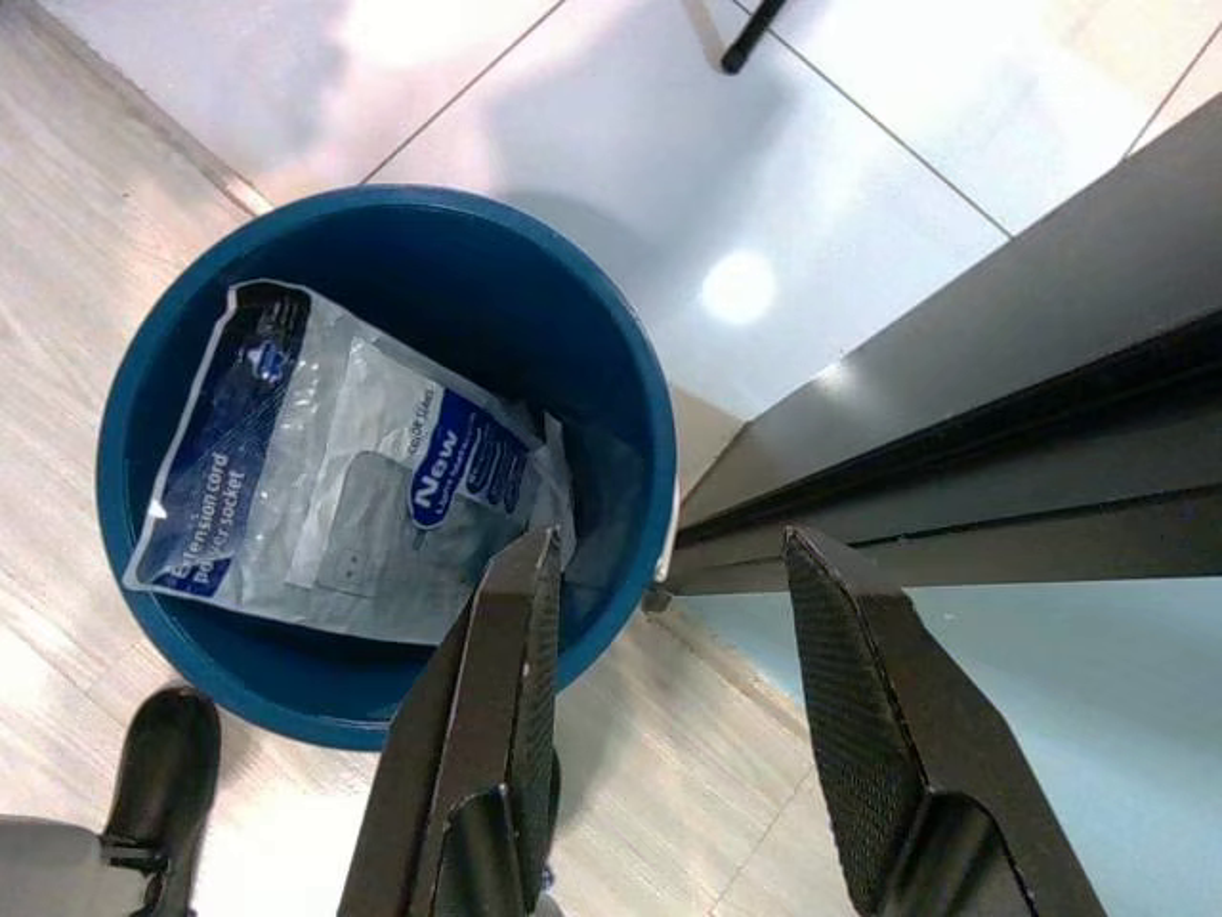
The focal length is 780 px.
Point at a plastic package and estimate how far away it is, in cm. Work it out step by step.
Pixel: (344, 488)
Endpoints: (310, 626), (423, 354)
Span in pixels = sqrt((423 - 310)^2 + (626 - 354)^2) = 295 px
Actual span: about 18.2 cm
Distance from the camera = focal length * actual span / span in pixels = 780 * 18.2 / 295 = 48.1 cm
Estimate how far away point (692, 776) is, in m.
0.679
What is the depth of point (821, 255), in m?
0.788
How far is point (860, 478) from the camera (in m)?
0.320
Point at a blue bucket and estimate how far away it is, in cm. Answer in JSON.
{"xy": [631, 411], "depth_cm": 46.4}
